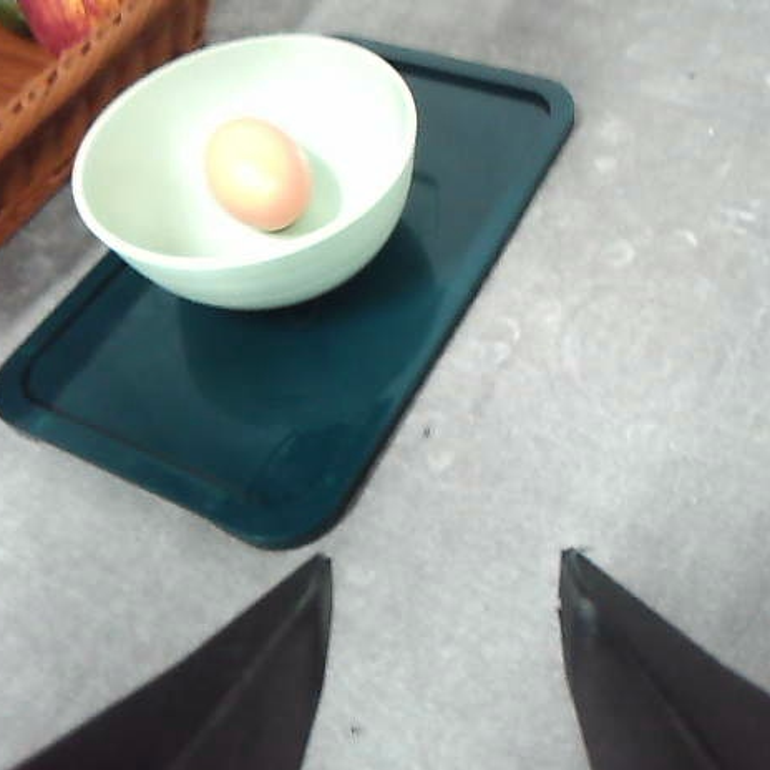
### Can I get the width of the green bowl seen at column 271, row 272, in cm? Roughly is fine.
Approximately 13 cm.

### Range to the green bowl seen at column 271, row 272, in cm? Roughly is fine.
Approximately 27 cm.

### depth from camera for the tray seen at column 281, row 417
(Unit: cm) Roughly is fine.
Approximately 29 cm.

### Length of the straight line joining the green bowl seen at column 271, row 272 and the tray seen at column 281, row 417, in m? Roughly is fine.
Approximately 0.06 m.

